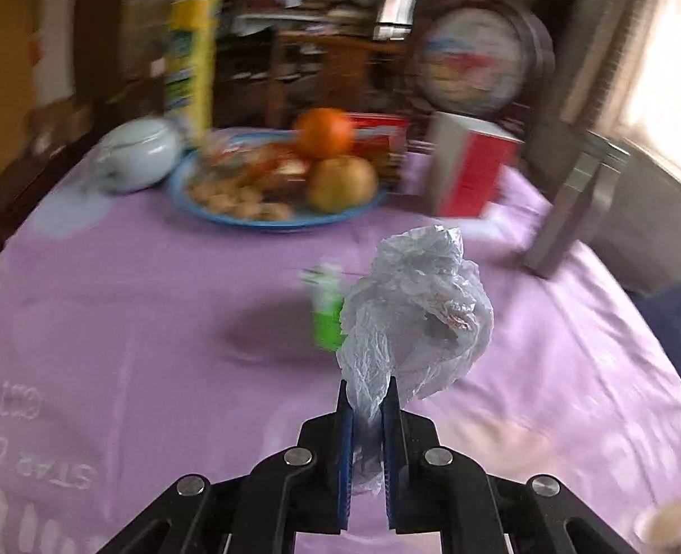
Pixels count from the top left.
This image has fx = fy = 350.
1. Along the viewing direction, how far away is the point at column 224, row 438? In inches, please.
Around 8.7 inches.
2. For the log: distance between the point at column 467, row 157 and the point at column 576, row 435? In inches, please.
Around 14.3 inches.
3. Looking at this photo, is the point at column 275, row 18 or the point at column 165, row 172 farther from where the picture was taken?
The point at column 275, row 18.
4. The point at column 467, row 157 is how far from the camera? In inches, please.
Around 16.8 inches.
